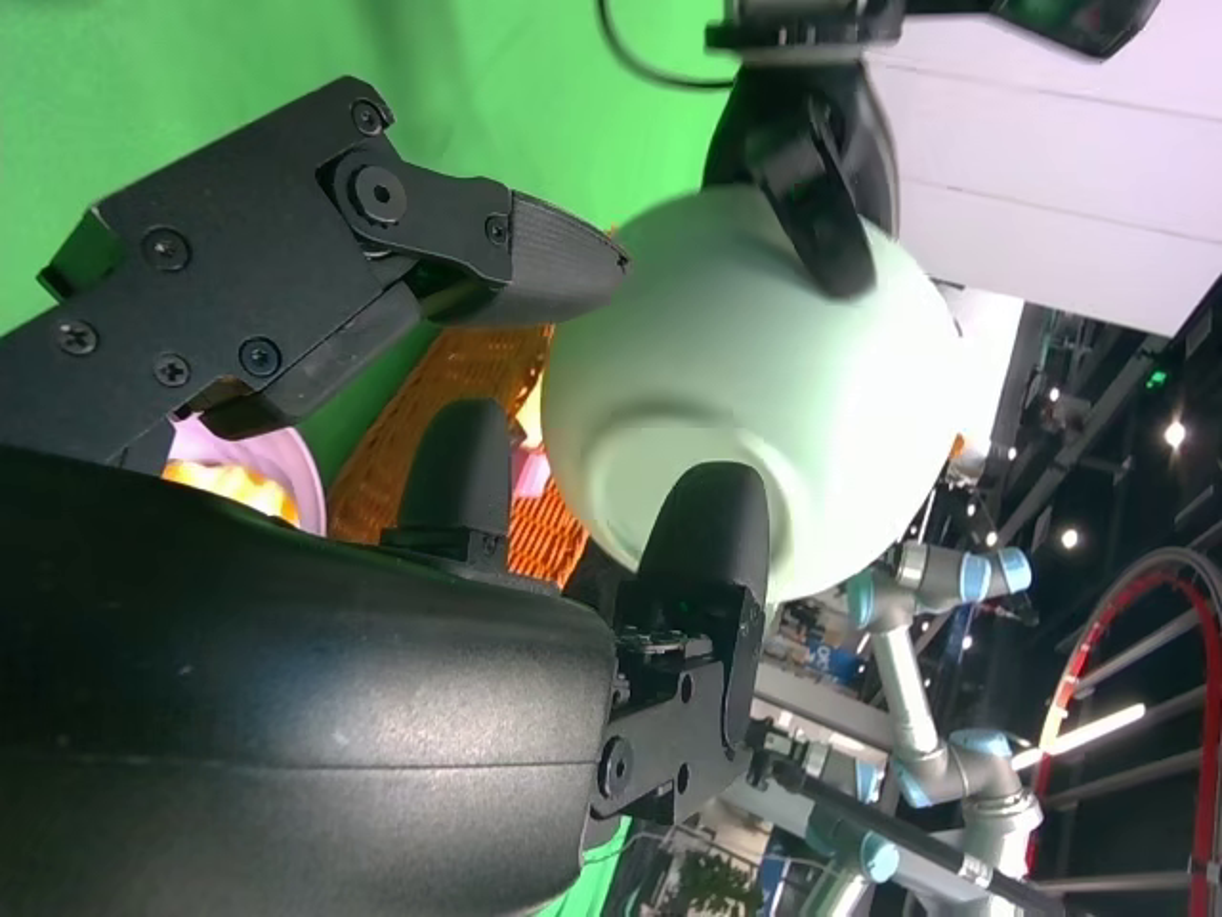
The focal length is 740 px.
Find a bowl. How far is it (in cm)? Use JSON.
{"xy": [764, 411], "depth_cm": 27.4}
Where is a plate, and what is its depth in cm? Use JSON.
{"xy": [291, 459], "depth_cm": 36.0}
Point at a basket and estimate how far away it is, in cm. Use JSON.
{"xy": [443, 371], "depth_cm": 46.3}
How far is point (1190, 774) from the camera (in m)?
3.78
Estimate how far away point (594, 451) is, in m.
0.31
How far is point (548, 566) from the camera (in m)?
0.51
